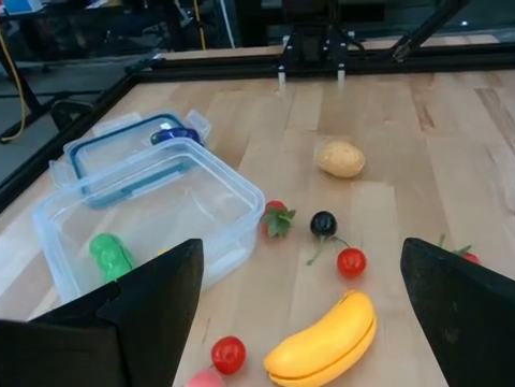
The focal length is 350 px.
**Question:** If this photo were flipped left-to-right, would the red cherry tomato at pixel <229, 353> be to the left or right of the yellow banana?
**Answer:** Right

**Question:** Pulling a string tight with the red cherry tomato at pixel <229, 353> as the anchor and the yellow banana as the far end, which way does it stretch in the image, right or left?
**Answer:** Right

